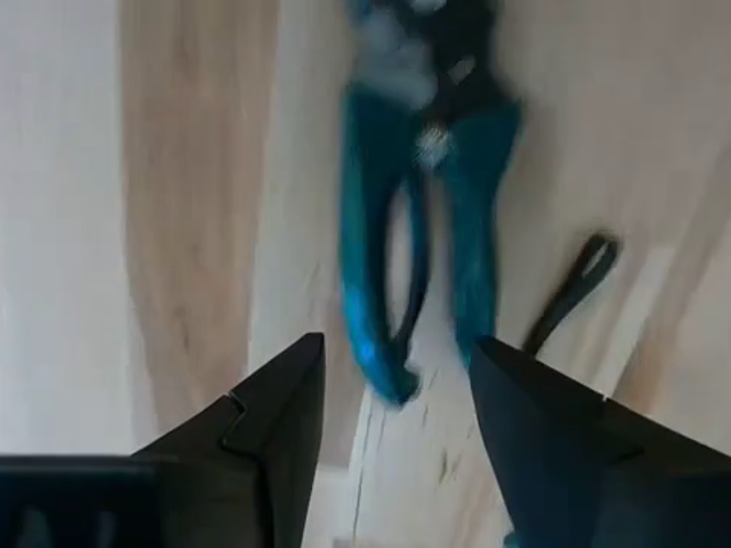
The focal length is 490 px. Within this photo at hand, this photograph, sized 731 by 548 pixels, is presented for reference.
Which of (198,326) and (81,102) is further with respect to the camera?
(198,326)

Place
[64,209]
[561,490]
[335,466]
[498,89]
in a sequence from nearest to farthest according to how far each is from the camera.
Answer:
[561,490] < [498,89] < [64,209] < [335,466]

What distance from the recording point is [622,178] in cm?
14.8

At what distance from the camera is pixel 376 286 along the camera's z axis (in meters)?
0.139

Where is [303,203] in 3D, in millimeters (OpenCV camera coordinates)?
(-19, -22, 153)

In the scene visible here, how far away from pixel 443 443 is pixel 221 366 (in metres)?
0.088

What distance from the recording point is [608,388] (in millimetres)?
176

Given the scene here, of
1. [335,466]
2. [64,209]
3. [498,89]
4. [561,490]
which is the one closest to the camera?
[561,490]

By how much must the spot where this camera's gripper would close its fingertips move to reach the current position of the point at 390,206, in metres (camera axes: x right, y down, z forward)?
(0.000, -0.039, 0.027)

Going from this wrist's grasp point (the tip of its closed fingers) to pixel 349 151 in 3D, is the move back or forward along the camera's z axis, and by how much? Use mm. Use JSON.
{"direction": "forward", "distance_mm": 20}

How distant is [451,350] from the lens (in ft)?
0.562

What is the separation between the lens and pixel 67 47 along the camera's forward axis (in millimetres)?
138

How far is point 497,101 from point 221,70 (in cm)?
7.7

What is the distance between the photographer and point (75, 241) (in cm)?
15.9

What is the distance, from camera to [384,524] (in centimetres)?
20.3

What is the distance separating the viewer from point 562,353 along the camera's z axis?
171mm

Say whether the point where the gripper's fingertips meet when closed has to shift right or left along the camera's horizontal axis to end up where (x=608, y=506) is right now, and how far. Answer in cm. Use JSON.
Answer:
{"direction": "right", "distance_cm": 2.2}

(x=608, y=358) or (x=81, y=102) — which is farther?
(x=608, y=358)

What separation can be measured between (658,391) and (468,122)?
0.120m

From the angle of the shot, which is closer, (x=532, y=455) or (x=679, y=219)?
(x=532, y=455)

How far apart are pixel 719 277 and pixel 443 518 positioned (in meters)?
0.134

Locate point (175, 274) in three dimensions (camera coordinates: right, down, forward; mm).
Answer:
(-63, 0, 163)

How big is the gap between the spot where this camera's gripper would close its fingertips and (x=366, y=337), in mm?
32

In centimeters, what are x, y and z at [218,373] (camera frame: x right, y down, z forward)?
(-5.3, 3.6, 17.7)

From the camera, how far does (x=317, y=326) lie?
0.169 meters

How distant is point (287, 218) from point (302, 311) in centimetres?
3.3

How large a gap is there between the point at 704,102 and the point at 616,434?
0.119 meters
